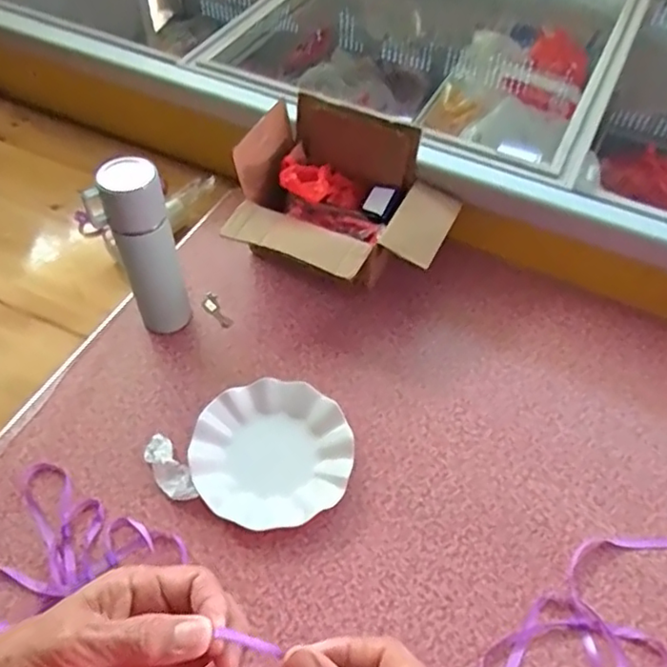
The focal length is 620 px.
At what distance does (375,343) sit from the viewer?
826 mm

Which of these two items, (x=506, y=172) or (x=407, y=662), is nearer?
(x=407, y=662)

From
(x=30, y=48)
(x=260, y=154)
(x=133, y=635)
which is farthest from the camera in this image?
(x=30, y=48)

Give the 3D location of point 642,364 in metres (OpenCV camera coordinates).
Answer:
(0.409, 0.041, 0.815)

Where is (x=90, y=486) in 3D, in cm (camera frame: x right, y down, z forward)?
(-27.5, 17.3, 69.6)

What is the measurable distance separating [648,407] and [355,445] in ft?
1.233

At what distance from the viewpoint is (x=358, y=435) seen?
2.438ft

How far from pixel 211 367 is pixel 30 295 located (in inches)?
15.25

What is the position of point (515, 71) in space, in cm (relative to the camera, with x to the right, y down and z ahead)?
(32.6, -46.9, 110.5)

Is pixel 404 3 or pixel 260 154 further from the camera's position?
pixel 404 3

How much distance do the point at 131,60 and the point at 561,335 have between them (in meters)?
0.829

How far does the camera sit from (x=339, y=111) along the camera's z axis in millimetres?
834

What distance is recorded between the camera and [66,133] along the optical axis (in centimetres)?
114.6

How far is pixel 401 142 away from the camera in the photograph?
2.736 ft

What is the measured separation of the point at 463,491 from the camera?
2.310 feet

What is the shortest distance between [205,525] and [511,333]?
0.468 meters

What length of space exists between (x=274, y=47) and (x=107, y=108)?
50.2 cm

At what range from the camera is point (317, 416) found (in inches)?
29.14

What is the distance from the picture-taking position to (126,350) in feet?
2.655

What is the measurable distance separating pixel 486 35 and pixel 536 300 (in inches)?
26.47

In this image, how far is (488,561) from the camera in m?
0.660

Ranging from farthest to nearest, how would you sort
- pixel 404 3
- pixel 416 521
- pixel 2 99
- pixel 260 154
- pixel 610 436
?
pixel 404 3, pixel 2 99, pixel 260 154, pixel 610 436, pixel 416 521

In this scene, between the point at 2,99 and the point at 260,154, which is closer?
the point at 260,154
